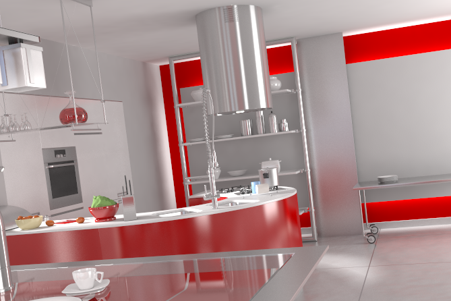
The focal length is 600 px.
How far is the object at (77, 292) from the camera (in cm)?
160.4
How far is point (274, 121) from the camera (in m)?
7.450
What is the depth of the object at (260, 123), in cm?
760.0
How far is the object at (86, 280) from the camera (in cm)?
159.8
